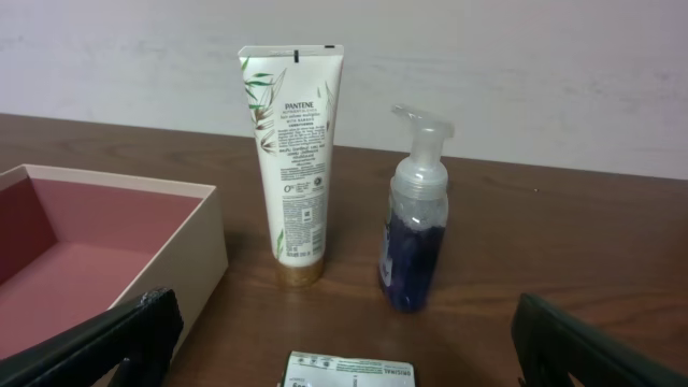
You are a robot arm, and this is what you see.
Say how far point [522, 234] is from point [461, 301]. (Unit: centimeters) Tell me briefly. approx 15.4 cm
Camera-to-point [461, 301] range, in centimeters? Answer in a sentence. That's 32.7 cm.
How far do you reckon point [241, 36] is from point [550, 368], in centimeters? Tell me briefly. Roughly 59.0 cm.
